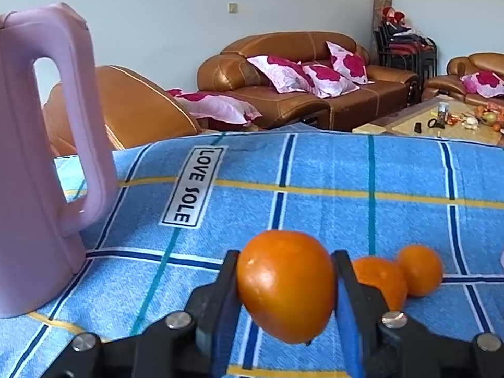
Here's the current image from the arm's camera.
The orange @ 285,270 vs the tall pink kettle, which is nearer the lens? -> the orange
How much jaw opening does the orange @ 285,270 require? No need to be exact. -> 3 cm
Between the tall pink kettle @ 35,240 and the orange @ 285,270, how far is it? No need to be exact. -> 20 cm
